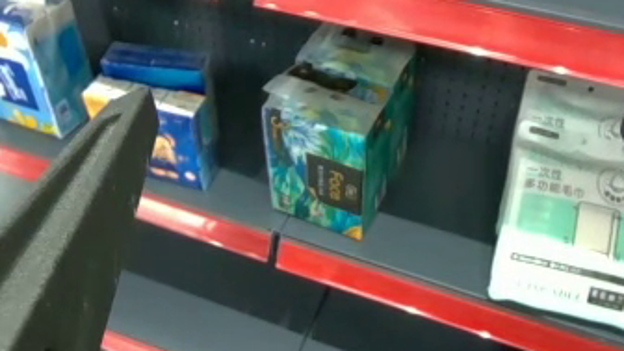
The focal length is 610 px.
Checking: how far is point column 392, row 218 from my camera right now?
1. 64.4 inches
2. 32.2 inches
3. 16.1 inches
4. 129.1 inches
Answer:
2. 32.2 inches
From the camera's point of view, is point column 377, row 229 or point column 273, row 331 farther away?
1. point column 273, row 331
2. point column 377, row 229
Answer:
1. point column 273, row 331
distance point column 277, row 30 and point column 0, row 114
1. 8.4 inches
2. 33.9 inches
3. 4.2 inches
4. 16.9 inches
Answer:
4. 16.9 inches
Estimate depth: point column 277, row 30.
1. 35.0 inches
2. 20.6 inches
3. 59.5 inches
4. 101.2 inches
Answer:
1. 35.0 inches
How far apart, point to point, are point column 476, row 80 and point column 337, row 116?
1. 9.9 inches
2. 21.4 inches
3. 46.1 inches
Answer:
1. 9.9 inches
